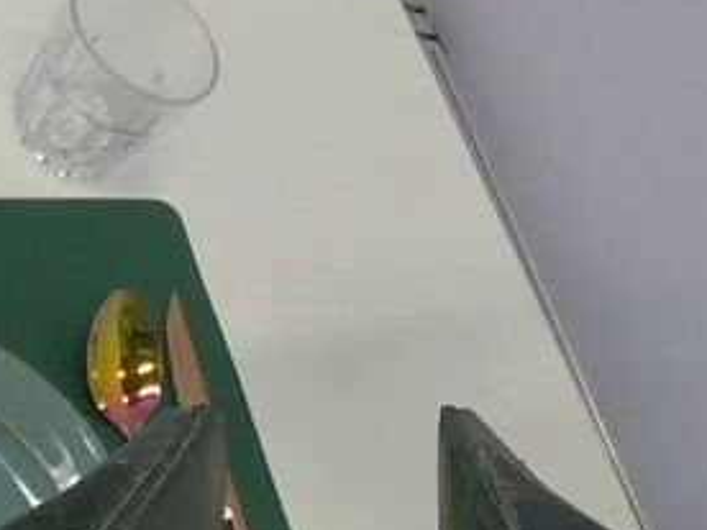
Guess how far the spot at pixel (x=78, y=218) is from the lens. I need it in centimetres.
53.7 centimetres.

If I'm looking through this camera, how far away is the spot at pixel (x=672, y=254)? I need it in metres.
0.787 metres.

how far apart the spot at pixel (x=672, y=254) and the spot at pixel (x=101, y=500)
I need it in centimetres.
74.2 centimetres.

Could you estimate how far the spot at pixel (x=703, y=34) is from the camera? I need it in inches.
30.3 inches.

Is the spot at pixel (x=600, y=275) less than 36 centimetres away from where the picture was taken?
No.

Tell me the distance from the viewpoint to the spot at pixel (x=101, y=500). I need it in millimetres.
99 millimetres.

